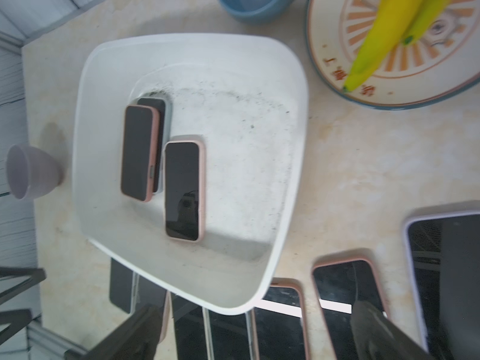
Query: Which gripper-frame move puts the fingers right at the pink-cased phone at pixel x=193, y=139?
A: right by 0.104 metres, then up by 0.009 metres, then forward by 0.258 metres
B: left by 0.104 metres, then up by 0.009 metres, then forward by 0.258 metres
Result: B
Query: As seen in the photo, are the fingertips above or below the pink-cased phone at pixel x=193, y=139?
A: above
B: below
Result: B
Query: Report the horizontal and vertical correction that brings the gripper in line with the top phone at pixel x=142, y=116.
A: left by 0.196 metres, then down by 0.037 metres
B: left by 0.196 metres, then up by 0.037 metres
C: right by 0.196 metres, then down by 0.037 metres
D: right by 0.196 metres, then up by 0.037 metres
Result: B
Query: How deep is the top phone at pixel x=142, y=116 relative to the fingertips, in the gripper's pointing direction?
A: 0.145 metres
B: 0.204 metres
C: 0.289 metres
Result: C
